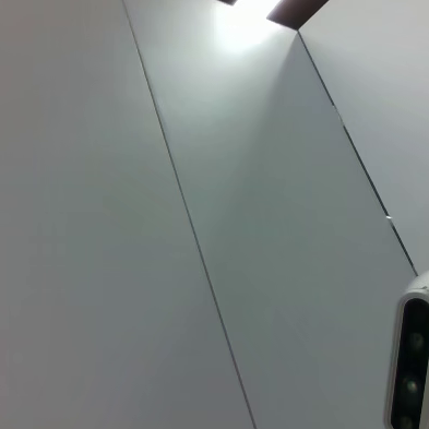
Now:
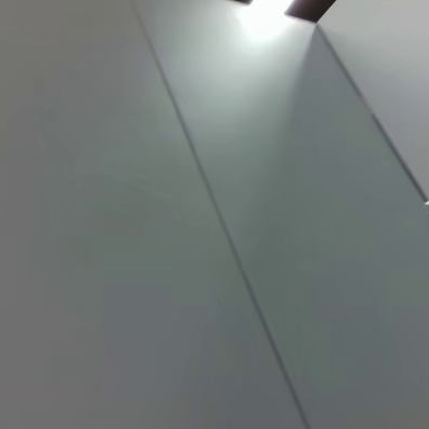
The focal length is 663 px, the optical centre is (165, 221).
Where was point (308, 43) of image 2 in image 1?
[288, 49]
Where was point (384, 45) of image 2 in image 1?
[362, 60]
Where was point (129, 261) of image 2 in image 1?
[98, 252]
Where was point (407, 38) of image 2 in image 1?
[384, 56]
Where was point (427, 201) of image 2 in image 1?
[388, 216]
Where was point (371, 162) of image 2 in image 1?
[339, 173]
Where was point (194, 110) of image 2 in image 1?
[173, 108]
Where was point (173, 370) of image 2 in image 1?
[132, 362]
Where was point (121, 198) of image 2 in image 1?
[95, 188]
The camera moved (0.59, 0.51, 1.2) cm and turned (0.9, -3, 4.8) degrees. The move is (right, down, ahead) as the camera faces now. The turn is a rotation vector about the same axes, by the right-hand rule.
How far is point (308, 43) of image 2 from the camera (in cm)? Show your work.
Match in image 1: (288, 49)
Lens distortion: small
Without the rotation = (288, 49) rotated by (-0.9, 3, -4.8) degrees = (309, 47)
Shift in y = 47 - 43 = 4 px, too small to triangulate
Depth by eye ~ 116.1 cm
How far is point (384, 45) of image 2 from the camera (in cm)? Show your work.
Match in image 1: (362, 60)
Lens distortion: small
Without the rotation = (362, 60) rotated by (-0.9, 3, -4.8) degrees = (385, 51)
Shift in y = 51 - 45 = 6 px, too small to triangulate
Depth by eye ~ 112.0 cm
